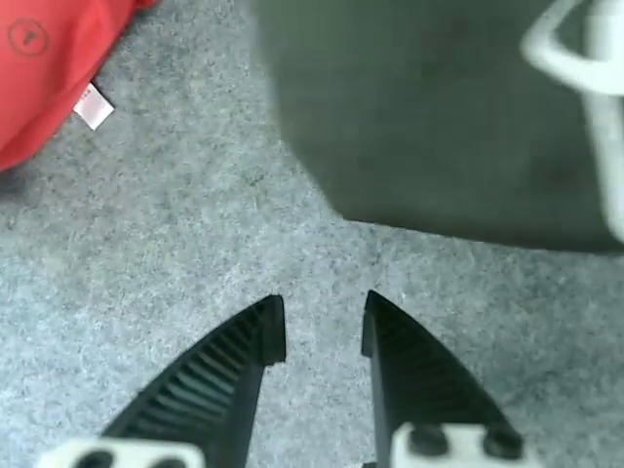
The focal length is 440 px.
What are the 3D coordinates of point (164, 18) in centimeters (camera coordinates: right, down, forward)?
(-6.1, -9.0, 18.3)

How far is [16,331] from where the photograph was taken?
22.1 cm

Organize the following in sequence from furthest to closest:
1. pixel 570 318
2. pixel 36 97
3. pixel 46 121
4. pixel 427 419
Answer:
pixel 570 318
pixel 46 121
pixel 36 97
pixel 427 419

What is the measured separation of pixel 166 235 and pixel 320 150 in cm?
8.2

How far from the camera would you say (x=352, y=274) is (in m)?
0.204

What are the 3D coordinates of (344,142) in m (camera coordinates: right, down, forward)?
(0.014, -0.039, 0.185)

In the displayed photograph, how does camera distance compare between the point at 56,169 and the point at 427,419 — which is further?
the point at 56,169

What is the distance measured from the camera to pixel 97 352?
0.221 metres

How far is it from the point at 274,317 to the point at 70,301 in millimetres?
142

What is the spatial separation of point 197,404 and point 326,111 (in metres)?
0.131

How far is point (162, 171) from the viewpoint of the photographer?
0.198 metres

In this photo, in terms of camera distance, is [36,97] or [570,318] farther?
[570,318]

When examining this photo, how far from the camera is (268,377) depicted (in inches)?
8.58

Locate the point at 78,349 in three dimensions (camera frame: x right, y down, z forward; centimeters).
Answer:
(-11.7, 5.7, 22.2)

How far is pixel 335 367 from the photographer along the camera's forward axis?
21.4 centimetres

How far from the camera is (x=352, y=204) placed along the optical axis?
0.638 ft

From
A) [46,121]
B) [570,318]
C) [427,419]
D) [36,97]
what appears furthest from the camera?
[570,318]

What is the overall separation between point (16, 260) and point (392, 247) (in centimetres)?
18.0

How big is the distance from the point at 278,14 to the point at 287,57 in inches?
0.65

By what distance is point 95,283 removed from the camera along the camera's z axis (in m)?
0.213

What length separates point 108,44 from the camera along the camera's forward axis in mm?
162

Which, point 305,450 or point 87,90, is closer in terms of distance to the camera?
point 87,90

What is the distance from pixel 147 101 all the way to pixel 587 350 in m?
0.230
